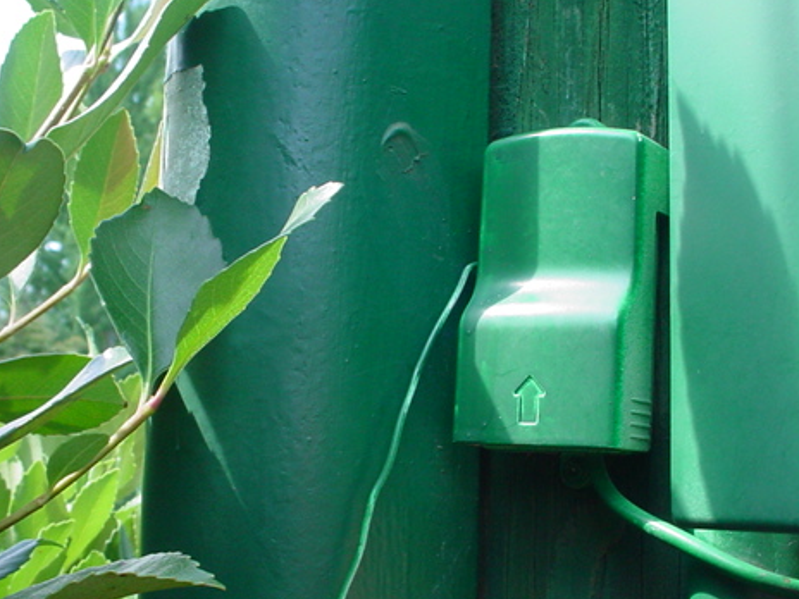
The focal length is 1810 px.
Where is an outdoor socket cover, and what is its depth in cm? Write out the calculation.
Pixel: (565, 293)
Edges: (541, 448), (589, 124)
Apparent size = √((589 − 541)² + (448 − 124)²) = 328 px
Actual size ≈ 10.5 cm
Depth = focal length × actual size ÷ apparent size = 1810 × 10.5 ÷ 328 = 57.9 cm
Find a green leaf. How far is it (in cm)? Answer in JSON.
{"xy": [95, 587], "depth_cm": 49.4}
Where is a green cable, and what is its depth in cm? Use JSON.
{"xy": [383, 474], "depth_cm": 57.4}
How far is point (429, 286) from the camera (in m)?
0.600
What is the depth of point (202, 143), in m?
0.603
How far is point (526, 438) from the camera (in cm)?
56.8
